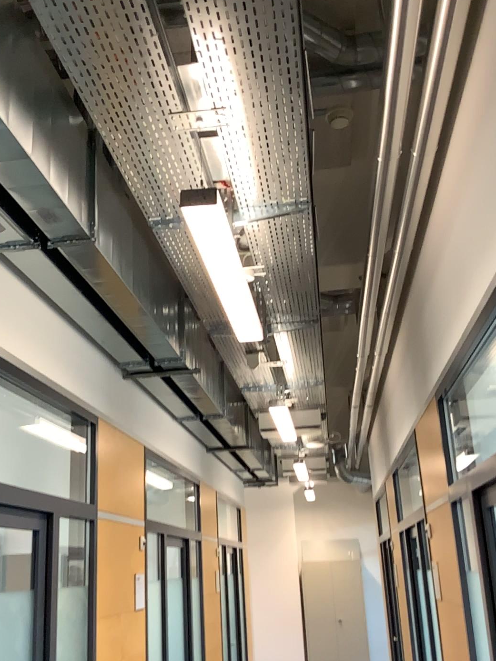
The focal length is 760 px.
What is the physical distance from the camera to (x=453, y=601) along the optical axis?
13.1ft

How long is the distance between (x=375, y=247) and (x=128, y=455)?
1942mm

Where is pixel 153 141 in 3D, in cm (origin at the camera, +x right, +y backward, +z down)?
(-33, -267, -67)

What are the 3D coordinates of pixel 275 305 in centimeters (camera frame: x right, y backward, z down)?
(15, -425, -14)

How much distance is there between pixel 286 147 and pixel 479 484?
1.41m

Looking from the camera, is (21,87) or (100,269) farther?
(100,269)

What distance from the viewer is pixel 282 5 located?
6.81ft

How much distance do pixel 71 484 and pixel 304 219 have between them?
1.89 meters

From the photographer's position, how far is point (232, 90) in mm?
2434

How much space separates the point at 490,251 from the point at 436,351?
1203mm

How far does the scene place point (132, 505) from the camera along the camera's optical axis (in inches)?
178

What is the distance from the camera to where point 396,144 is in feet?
9.90

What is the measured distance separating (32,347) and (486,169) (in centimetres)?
195

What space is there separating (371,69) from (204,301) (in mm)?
1617

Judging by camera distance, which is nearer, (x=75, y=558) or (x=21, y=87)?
(x=21, y=87)

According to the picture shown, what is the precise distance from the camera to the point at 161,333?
4.83 meters

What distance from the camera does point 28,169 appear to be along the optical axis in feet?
7.75

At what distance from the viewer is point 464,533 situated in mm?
3905

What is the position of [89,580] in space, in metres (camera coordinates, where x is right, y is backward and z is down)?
(-0.84, -3.99, 1.33)

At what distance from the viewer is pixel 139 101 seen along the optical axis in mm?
2457
